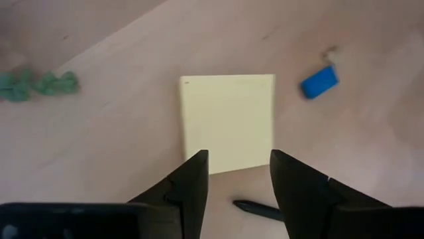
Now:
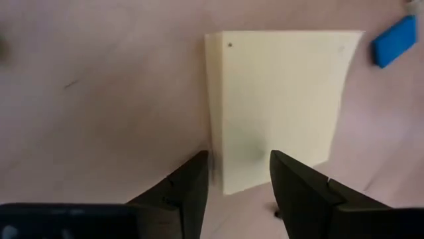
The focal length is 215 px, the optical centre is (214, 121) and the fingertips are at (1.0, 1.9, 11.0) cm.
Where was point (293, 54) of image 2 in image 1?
[230, 88]
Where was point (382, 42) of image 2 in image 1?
[309, 82]
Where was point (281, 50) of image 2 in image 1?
[221, 86]
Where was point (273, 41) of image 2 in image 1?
[215, 80]
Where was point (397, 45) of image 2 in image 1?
[321, 84]
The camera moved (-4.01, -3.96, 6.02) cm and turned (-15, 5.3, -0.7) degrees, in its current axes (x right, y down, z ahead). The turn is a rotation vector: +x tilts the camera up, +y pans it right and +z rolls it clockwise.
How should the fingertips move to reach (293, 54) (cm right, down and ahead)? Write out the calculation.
In image 1: (230, 88)
Lens distortion: small
Corrected for the turn = (230, 88) rotated by (15, -5.3, 0.7) degrees = (211, 27)
Disparity in x = 211 − 293 = -82 px
Pixels from centre = 211 − 214 = -3 px
Depth = (focal length × move right − pixels from centre × move ahead) ÷ disparity = (215 × (-4.01) − (-3) × 6.02) ÷ (-82) = (-862.15 − (-18.06)) ÷ (-82) = -844.09 ÷ (-82) = 10.3 cm
Right of the camera = (x − centre x) × depth ÷ focal length = (293 − 214) × 10.3 ÷ 215 = 3.8 cm
Down from the camera = (y − centre y) × depth ÷ focal length = (54 − 121) × 10.3 ÷ 215 = -3.2 cm
Offset = (right, down, depth) − fingertips = (3.8, -3.2, 10.3) − (1.0, 1.9, 11.0) = (2.8, -5.1, -0.7) cm
Between the fingers? no
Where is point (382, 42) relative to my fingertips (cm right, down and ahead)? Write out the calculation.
In image 1: (309, 82)
Lens distortion: small
Corrected for the turn = (309, 82) rotated by (15, -5.3, 0.7) degrees = (294, 23)
Disparity in x = 294 − 382 = -88 px
Pixels from centre = 294 − 214 = 80 px
Depth = (focal length × move right − pixels from centre × move ahead) ÷ disparity = (215 × (-4.01) − 80 × 6.02) ÷ (-88) = (-862.15 − 481.6) ÷ (-88) = -1343.75 ÷ (-88) = 15.3 cm
Right of the camera ≈ 12.2 cm
Down from the camera ≈ -5.6 cm
Offset = (right, down, depth) − fingertips = (12.2, -5.6, 15.3) − (1.0, 1.9, 11.0) = (11.2, -7.5, 4.3) cm
Between the fingers? no
